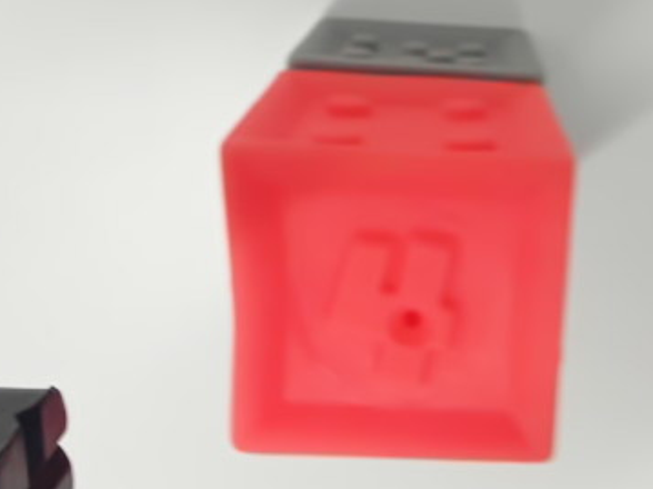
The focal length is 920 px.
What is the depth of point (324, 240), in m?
0.146
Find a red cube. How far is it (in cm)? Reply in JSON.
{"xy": [399, 202], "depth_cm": 14.4}
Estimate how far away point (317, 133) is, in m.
0.152
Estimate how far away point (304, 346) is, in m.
0.151
